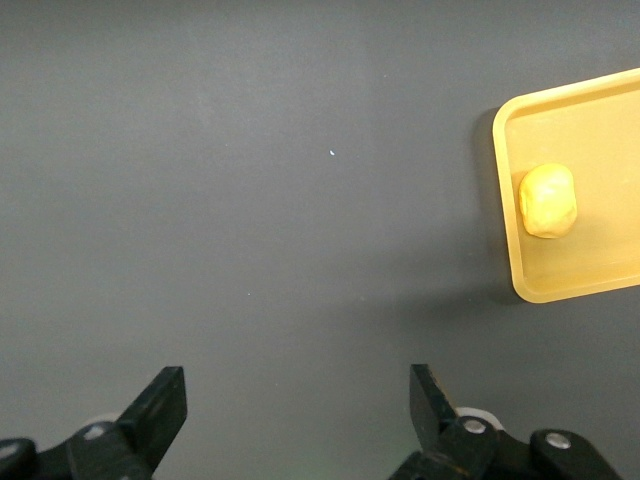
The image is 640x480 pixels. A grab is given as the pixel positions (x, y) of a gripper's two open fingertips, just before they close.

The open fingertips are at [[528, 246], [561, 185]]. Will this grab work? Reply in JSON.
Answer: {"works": false, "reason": "finger_hits_object"}

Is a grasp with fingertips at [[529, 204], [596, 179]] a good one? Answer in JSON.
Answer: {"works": false, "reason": "finger_hits_object"}

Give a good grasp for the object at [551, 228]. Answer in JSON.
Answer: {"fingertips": [[511, 227], [577, 204]]}

